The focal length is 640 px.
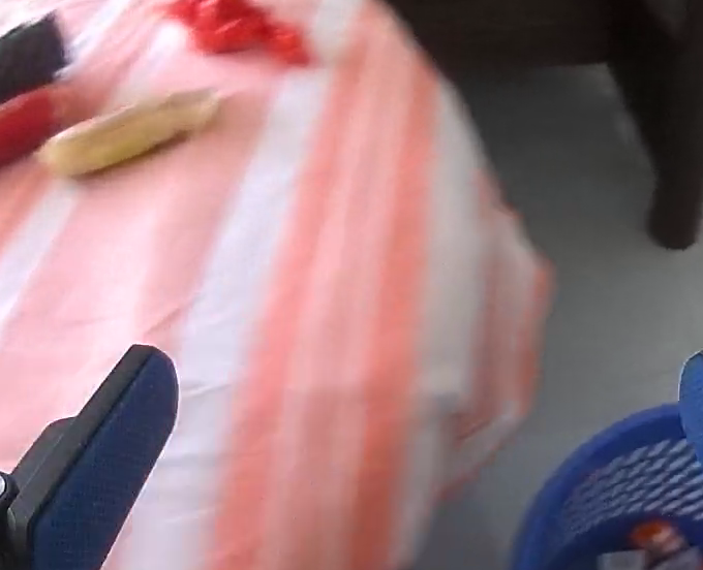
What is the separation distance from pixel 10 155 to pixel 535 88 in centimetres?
94.2

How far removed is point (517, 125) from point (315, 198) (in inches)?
32.49

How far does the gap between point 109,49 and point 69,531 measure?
0.39 meters

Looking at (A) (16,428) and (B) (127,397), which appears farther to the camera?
(A) (16,428)

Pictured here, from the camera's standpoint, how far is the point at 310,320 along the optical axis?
0.687 ft

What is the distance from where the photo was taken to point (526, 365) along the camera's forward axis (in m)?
0.34

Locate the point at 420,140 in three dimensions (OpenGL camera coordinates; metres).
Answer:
(0.029, 0.062, -0.268)

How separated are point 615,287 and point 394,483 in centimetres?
66.5

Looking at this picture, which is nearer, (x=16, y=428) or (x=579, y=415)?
(x=16, y=428)

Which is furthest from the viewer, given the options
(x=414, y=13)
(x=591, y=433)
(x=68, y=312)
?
(x=414, y=13)

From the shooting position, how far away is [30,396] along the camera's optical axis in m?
0.21

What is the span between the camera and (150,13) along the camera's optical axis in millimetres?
419

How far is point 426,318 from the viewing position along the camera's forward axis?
0.21 m

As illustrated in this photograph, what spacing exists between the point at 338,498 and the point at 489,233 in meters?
0.14

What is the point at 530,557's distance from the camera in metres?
0.35

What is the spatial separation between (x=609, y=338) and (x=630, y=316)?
0.04 meters

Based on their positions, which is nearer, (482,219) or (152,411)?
(152,411)

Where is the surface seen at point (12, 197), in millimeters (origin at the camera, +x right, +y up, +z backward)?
(-177, 38, -296)

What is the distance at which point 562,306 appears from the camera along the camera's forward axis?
758 millimetres

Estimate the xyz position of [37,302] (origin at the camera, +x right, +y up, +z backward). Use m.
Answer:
(-0.131, -0.011, -0.244)

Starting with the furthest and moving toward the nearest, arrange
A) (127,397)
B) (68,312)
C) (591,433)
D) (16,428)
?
(591,433), (68,312), (16,428), (127,397)

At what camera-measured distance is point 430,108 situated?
0.29 meters

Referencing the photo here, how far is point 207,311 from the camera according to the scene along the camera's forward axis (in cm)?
22.0
